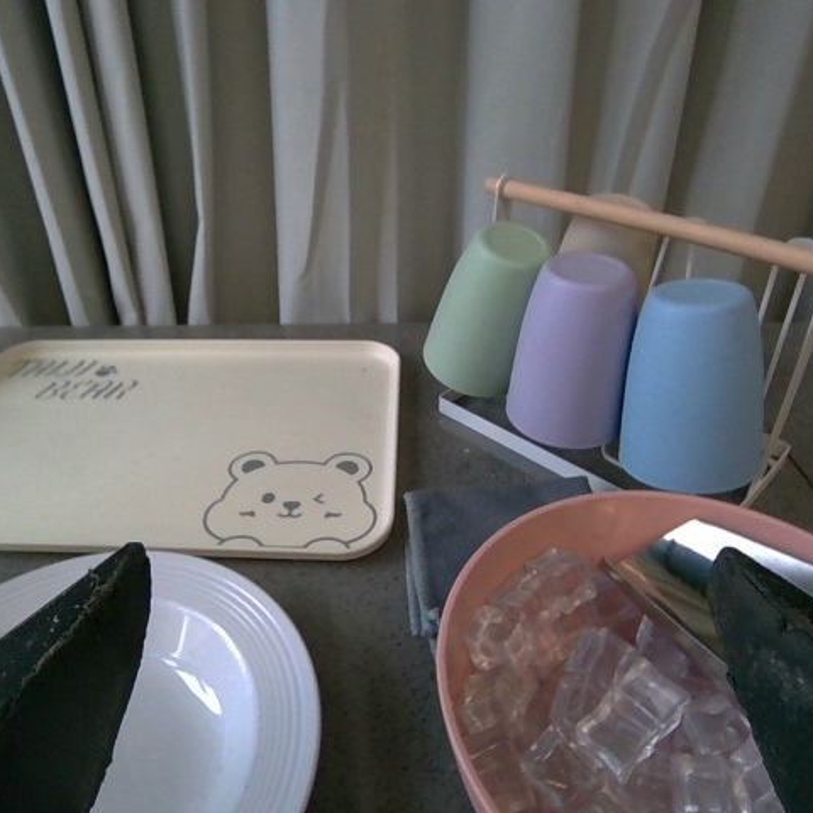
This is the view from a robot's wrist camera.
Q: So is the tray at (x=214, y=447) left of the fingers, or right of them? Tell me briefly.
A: Left for the tray at (x=214, y=447).
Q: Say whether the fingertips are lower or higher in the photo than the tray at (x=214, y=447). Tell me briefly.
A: The fingertips are lower in the photo.
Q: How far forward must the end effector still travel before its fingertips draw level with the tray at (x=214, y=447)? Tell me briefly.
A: That'd be 359 mm.
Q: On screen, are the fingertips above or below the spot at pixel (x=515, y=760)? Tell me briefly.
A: In the shot, the fingertips are above the spot at pixel (x=515, y=760).
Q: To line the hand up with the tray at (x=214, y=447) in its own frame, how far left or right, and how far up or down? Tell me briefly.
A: Go 132 mm to the left and 212 mm down.
